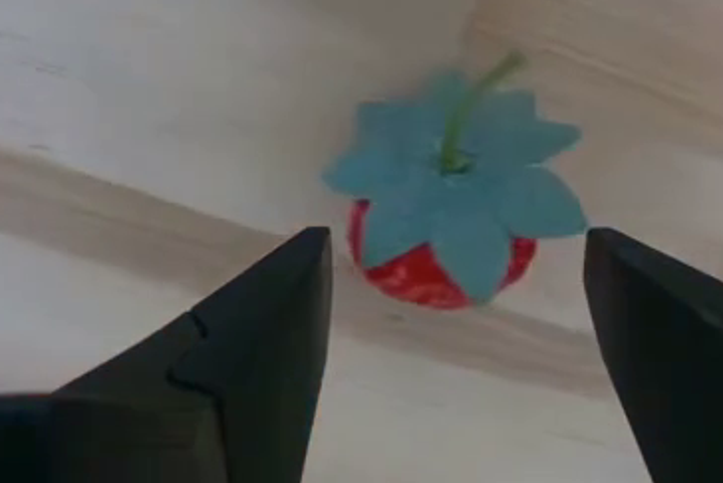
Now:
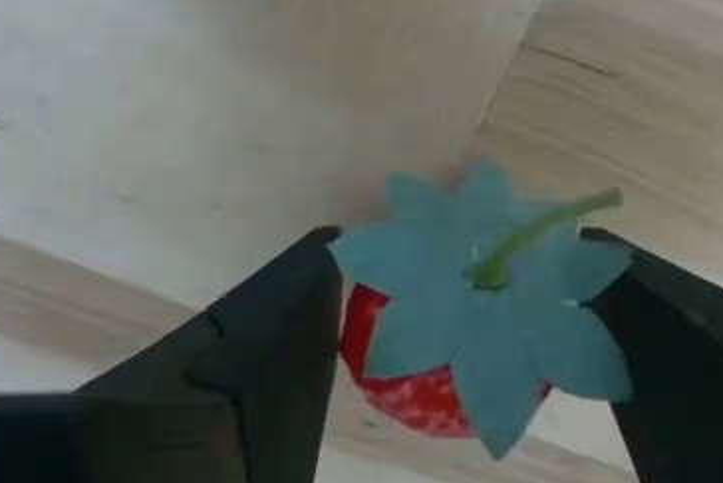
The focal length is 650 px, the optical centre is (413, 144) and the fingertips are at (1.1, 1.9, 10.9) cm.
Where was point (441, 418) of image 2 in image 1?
[439, 289]
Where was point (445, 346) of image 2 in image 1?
[423, 227]
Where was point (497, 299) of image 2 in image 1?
[463, 178]
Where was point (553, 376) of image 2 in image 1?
[521, 230]
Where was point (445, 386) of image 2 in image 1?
[431, 260]
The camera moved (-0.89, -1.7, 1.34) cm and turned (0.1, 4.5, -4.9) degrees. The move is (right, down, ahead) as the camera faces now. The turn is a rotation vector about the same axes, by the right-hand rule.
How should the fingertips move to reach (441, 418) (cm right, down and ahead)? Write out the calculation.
In image 1: (439, 289)
Lens distortion: small
Corrected for the turn = (439, 289) rotated by (-0.1, -4.5, 4.9) degrees = (375, 290)
Disparity in y = 290 - 418 = -128 px
Pixels from centre = 290 - 144 = 146 px
Depth = (focal length · move down - pixels from centre · move ahead) / disparity = (650 · (-1.7) - 146 · 1.34) / (-128) = (-1105 - 195.64) / (-128) = -1300.64 / (-128) = 10.2 cm
Right of the camera = (x - centre x) · depth / focal length = (441 - 413) · 10.2 / 650 = 0.4 cm
Down from the camera = (y - centre y) · depth / focal length = (418 - 144) · 10.2 / 650 = 4.3 cm
From the fingertips = (right, down, depth) - fingertips = (0.4, 4.3, 10.2) - (1.1, 1.9, 10.9) = (-0.7, 2.4, -0.7) cm
Between the fingers? no
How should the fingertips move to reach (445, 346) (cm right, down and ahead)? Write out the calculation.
In image 1: (423, 227)
Lens distortion: small
Corrected for the turn = (423, 227) rotated by (-0.1, -4.5, 4.9) degrees = (365, 227)
Disparity in y = 227 - 346 = -119 px
Pixels from centre = 227 - 144 = 83 px
Depth = (focal length · move down - pixels from centre · move ahead) / disparity = (650 · (-1.7) - 83 · 1.34) / (-119) = (-1105 - 111.22) / (-119) = -1216.22 / (-119) = 10.2 cm
Right of the camera = (x - centre x) · depth / focal length = (445 - 413) · 10.2 / 650 = 0.5 cm
Down from the camera = (y - centre y) · depth / focal length = (346 - 144) · 10.2 / 650 = 3.2 cm
From the fingertips = (right, down, depth) - fingertips = (0.5, 3.2, 10.2) - (1.1, 1.9, 10.9) = (-0.6, 1.3, -0.7) cm
Between the fingers? yes
